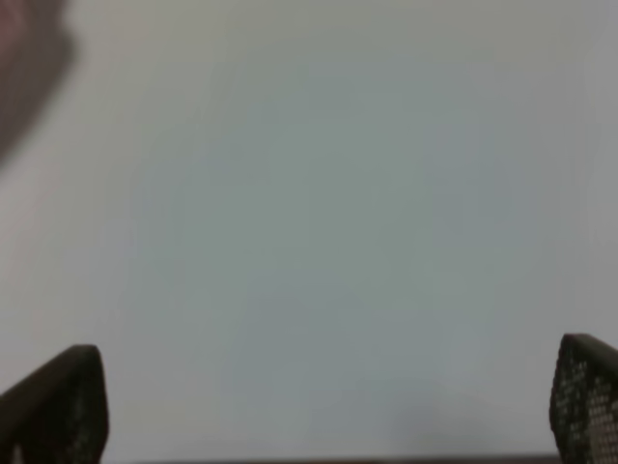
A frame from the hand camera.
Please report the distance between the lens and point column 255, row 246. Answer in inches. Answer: 12.7 in.
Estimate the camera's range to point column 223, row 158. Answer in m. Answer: 0.325 m.
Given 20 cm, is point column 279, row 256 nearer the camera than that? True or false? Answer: False.
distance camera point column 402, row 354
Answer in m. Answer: 0.328 m.
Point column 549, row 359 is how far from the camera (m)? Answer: 0.334 m.
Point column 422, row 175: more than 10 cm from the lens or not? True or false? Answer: True.
